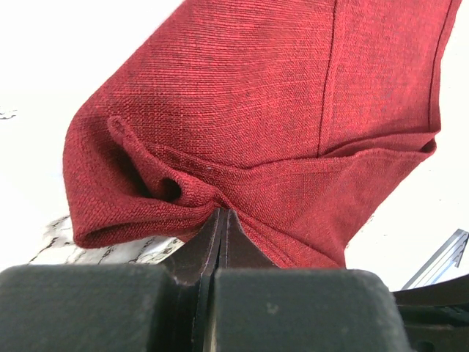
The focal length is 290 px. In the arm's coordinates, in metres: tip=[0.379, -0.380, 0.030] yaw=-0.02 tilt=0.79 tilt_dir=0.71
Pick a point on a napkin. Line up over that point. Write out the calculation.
Napkin: pixel (293, 110)
Going straight down, the gripper lands at: (220, 212)
Offset right in the picture ≈ 0.050 m
Offset up in the picture ≈ 0.049 m
Picture right, in the arm's axes = (cos(yaw), sin(yaw)) = (cos(-0.02), sin(-0.02)) = (1.000, -0.020)
Picture up, in the arm's axes = (-sin(yaw), cos(yaw)) = (0.020, 1.000)
Move = offset right × picture right + offset up × picture up = 0.050 × (1.000, -0.020) + 0.049 × (0.020, 1.000) = (0.051, 0.048) m
Goal = tip + move = (0.379, -0.380) + (0.051, 0.048) = (0.430, -0.332) m
Distance to move = √(0.051² + 0.048²) = 0.070 m
Lined up to begin with (within 0.02 m)? 0.070 ≥ 0.02, so no
